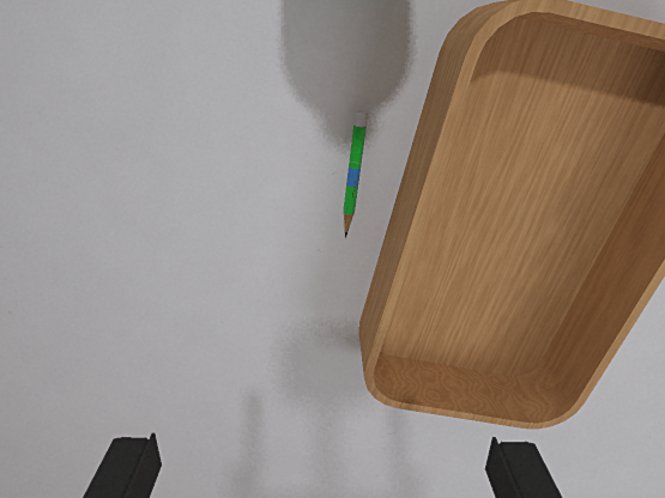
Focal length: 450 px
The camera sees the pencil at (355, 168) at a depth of 11.7 inches.
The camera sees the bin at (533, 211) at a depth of 12.5 inches.
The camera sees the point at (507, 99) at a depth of 11.2 inches.
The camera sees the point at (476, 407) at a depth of 13.4 inches.
